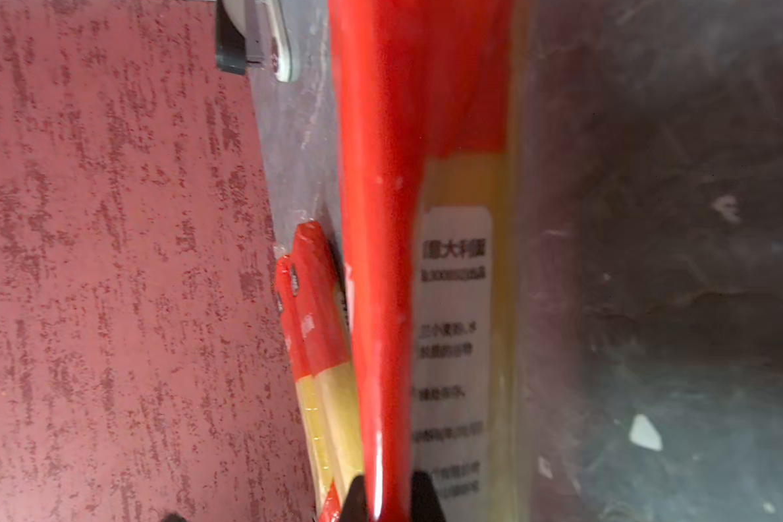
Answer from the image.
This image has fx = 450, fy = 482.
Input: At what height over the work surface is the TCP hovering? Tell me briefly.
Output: The drop is 7.2 cm.
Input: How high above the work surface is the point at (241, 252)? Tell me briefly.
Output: It's 3.6 cm up.
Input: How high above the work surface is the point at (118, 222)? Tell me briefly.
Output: It's 18.2 cm up.
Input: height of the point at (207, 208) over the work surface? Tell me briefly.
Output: Its height is 7.2 cm.
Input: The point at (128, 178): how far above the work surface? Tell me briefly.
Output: Its height is 16.3 cm.
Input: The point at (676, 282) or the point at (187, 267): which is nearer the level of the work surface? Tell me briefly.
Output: It's the point at (676, 282).
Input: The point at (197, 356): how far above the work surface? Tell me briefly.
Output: Its height is 11.2 cm.
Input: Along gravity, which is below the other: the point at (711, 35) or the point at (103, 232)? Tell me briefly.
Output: The point at (711, 35) is lower.
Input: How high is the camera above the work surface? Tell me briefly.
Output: The camera is at 10.2 cm.
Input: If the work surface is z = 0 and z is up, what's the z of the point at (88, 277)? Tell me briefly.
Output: It's 22.2 cm up.
